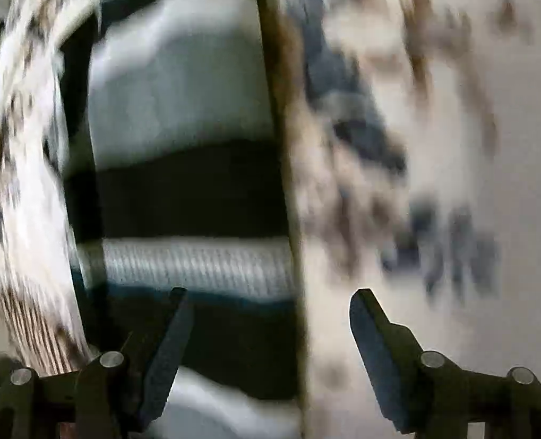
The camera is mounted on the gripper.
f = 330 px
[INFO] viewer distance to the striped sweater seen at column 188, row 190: 21.1 centimeters
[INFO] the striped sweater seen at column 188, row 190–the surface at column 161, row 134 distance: 4.5 centimeters
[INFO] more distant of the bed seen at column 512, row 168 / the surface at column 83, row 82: the surface at column 83, row 82
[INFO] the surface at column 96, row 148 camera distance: 25.4 centimeters
